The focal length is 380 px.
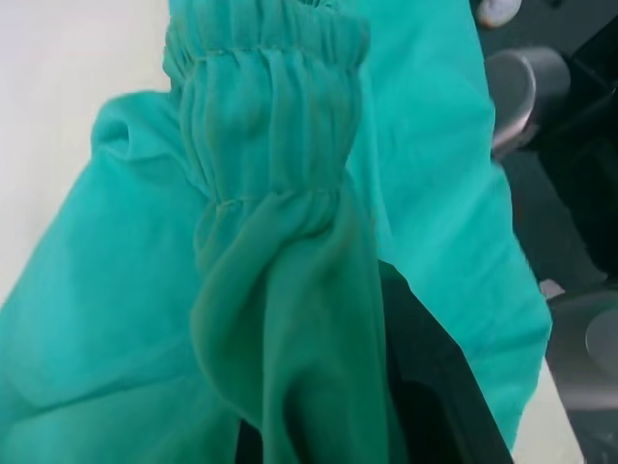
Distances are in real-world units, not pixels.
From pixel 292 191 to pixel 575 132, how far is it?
0.353 m

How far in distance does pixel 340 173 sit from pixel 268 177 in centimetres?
1.2

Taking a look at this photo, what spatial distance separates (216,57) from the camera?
0.225ft

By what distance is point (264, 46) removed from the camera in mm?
73

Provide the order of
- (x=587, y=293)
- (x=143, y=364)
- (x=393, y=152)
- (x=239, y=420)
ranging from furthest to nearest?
(x=587, y=293), (x=393, y=152), (x=143, y=364), (x=239, y=420)

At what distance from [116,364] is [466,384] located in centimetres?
8.5

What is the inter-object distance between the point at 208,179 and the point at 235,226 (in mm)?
12

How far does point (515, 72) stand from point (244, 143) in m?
0.345

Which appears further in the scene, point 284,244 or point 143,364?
point 143,364

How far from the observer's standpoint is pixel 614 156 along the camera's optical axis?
0.291 m

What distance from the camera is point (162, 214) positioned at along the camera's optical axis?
0.343 ft

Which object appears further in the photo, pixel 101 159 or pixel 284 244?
pixel 101 159

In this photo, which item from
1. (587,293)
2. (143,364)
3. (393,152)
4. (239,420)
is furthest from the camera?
(587,293)

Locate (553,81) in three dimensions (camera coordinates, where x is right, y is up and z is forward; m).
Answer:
(0.209, 0.130, 0.319)

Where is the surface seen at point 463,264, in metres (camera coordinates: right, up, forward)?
(0.053, -0.010, 0.130)

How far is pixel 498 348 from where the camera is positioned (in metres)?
0.126

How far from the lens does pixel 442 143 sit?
140 millimetres

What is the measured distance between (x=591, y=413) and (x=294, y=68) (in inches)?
15.47

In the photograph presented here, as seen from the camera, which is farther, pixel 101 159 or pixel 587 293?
pixel 587 293

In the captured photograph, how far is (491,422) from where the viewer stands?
0.059 meters

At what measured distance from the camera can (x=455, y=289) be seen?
128mm

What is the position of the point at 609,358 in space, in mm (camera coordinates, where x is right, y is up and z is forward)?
(231, -94, 288)

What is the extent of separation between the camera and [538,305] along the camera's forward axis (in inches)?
5.08
